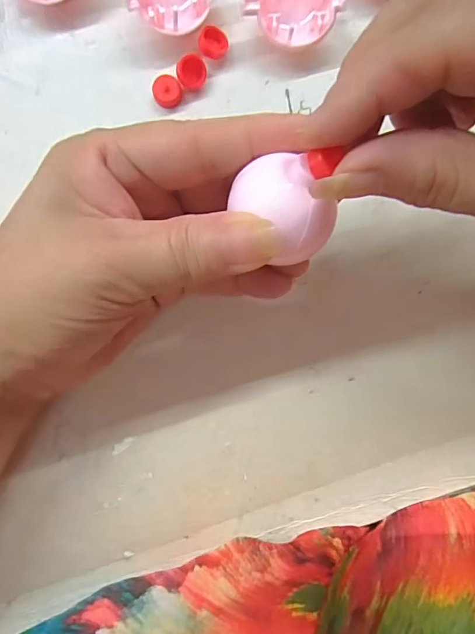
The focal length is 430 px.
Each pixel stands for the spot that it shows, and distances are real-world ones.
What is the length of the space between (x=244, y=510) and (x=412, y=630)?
7.9 cm

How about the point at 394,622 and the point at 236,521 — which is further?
the point at 236,521

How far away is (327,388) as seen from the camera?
201mm

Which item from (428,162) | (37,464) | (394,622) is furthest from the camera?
(37,464)

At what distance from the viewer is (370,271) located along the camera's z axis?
20.0 centimetres

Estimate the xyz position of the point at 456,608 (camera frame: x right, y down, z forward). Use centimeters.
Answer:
(8.5, 11.3, 16.7)

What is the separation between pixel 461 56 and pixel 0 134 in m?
0.174

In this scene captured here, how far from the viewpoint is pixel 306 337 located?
0.201 metres

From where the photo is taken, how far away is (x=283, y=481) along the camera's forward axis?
203 millimetres

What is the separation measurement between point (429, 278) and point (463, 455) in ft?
0.286

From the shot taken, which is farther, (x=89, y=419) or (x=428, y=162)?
(x=89, y=419)

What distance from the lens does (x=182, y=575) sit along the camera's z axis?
0.590ft

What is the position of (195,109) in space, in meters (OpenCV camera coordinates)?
(-0.018, -0.091, 0.188)

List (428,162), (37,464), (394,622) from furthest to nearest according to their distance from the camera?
(37,464), (394,622), (428,162)

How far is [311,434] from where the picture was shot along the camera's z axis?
202 mm

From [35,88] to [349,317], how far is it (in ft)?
0.555

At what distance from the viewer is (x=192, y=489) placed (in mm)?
198

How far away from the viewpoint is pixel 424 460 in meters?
0.208

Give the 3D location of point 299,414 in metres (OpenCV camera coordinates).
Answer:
(0.029, 0.045, 0.200)

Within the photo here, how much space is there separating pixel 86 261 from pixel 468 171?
0.345ft

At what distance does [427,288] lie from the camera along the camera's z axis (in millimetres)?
201

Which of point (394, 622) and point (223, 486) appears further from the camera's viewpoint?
point (223, 486)

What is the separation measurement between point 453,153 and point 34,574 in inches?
9.29
